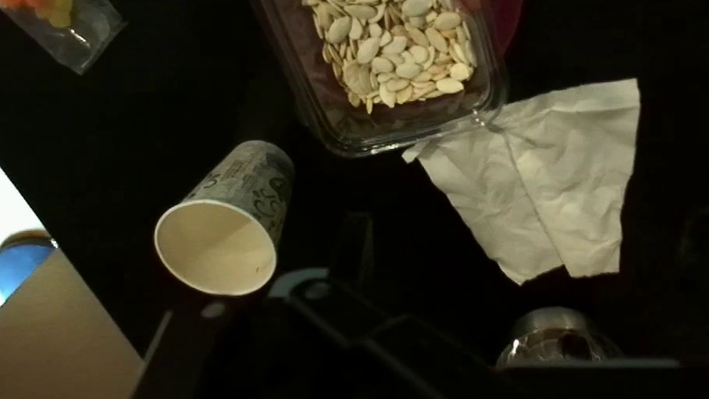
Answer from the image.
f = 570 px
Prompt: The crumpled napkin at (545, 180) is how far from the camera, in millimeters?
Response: 476 mm

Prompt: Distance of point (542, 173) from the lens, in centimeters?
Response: 47.3 cm

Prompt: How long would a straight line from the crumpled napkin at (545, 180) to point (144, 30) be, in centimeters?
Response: 34.7 cm

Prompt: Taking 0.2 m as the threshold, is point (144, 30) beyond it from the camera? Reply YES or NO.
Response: YES

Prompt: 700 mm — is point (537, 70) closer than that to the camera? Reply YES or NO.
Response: YES

